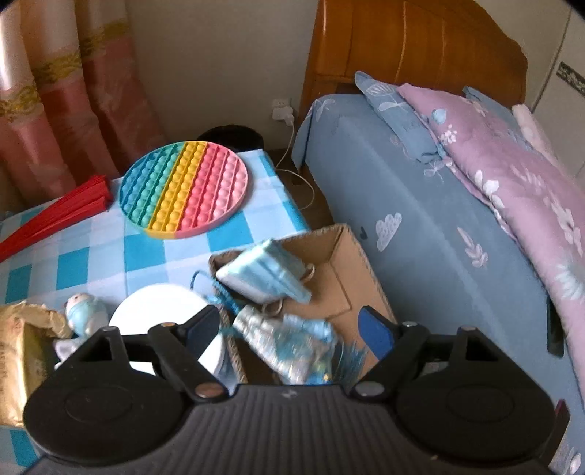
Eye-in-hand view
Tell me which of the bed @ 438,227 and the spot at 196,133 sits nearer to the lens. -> bed @ 438,227
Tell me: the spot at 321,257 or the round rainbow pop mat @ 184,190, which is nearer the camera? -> spot at 321,257
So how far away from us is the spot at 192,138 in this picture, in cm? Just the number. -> 105.5
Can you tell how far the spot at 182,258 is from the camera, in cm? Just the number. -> 30.9
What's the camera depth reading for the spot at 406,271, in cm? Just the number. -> 65.2
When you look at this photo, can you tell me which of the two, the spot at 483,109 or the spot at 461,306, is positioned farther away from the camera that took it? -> spot at 483,109
